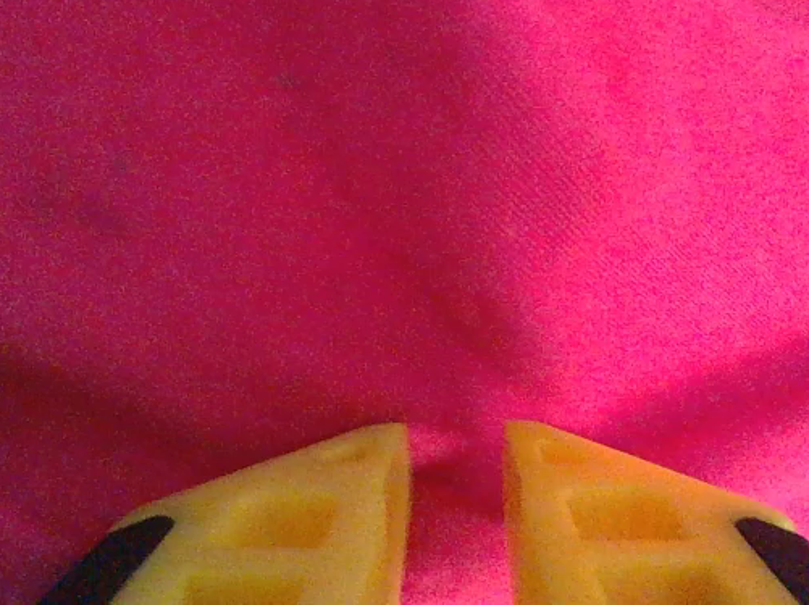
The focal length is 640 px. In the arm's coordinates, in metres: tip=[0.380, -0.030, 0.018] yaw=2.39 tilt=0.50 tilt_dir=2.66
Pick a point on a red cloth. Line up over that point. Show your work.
Red cloth: pixel (326, 133)
Where the gripper would land: (452, 456)
Offset right in the picture ~ -0.016 m
Offset up in the picture ~ 0.049 m
Picture right, in the arm's axes = (cos(yaw), sin(yaw)) = (cos(2.39), sin(2.39)) = (-0.731, 0.683)
Picture up, in the arm's axes = (-sin(yaw), cos(yaw)) = (-0.683, -0.731)
Move = offset right * picture right + offset up * picture up = -0.016 * (-0.731, 0.683) + 0.049 * (-0.683, -0.731) = (-0.022, -0.047) m
Target = tip + move = (0.380, -0.030) + (-0.022, -0.047) = (0.358, -0.077) m
Distance to move = sqrt((-0.022)**2 + (-0.047)**2) = 0.052 m
Lined up already (within 0.02 m)? 0.052 >= 0.02, so no
